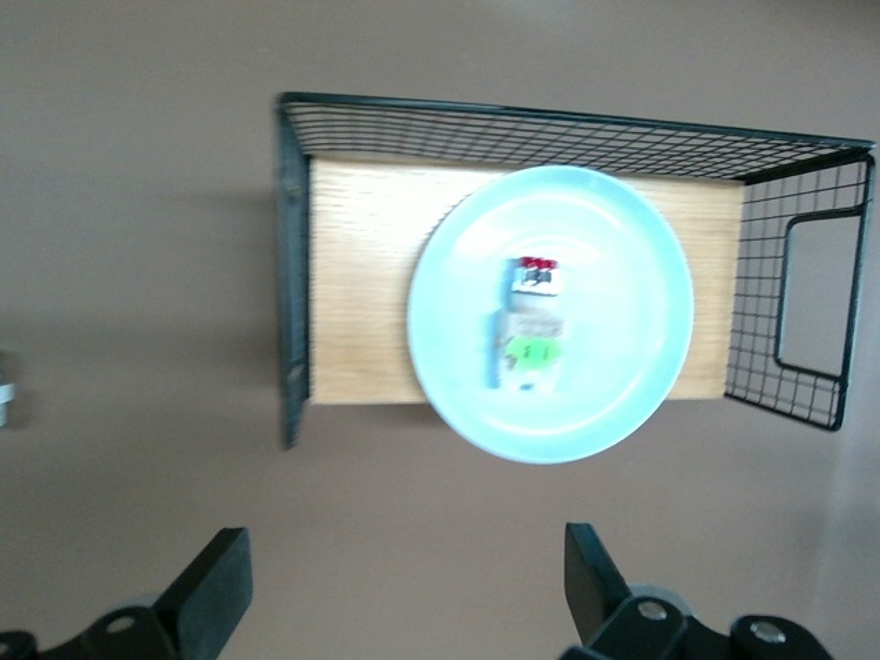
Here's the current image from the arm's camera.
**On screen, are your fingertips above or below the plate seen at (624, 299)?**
The fingertips appear below the plate seen at (624, 299) in the picture.

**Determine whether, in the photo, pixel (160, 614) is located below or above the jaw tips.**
Pixel (160, 614) appears below the jaw tips in the photo.

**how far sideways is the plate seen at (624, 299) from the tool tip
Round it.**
About 13 cm to the right, I think.

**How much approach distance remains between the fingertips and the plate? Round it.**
19 cm or so.

